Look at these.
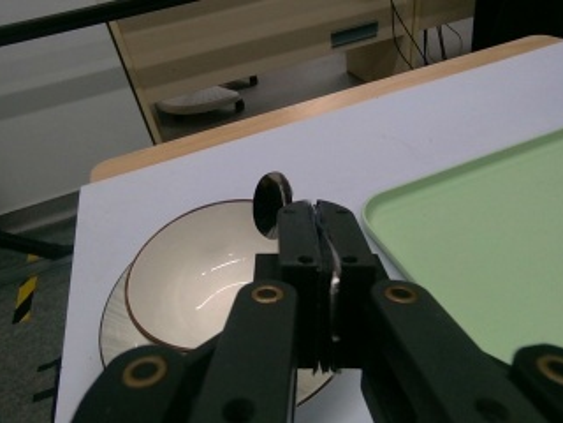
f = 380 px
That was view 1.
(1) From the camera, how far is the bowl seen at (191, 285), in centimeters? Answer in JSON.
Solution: {"estimate_cm": 26.0}
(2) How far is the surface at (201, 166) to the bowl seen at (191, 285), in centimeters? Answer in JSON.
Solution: {"estimate_cm": 21.6}
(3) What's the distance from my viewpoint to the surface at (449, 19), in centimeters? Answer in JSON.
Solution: {"estimate_cm": 160.4}
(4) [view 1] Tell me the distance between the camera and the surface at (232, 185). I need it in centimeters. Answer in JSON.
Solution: {"estimate_cm": 40.8}
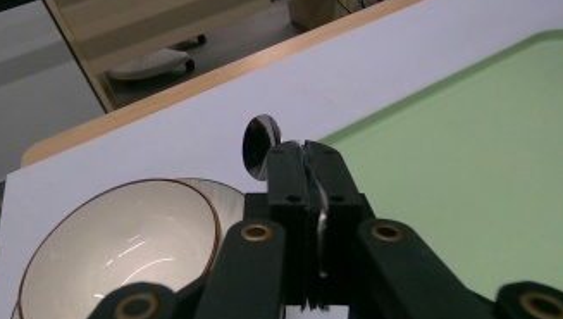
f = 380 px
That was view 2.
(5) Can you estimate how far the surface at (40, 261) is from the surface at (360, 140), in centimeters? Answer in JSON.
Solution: {"estimate_cm": 27.1}
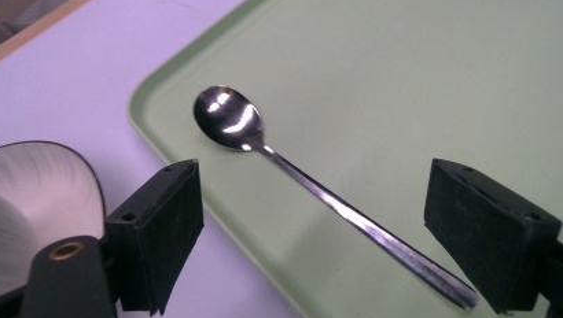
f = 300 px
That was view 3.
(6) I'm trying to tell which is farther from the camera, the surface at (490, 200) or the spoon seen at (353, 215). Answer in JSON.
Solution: {"estimate": "spoon seen at (353, 215)"}
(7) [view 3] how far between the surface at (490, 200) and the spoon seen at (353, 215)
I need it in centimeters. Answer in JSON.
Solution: {"estimate_cm": 8.7}
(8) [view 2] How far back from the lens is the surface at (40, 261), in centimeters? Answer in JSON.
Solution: {"estimate_cm": 21.8}
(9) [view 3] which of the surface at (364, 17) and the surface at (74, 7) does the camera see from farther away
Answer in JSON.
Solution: {"estimate": "surface at (74, 7)"}
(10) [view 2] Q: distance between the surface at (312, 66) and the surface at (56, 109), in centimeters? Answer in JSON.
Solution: {"estimate_cm": 118.2}
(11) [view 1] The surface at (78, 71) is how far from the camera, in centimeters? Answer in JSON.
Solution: {"estimate_cm": 123.3}
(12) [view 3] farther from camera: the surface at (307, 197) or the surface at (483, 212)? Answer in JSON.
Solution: {"estimate": "surface at (307, 197)"}
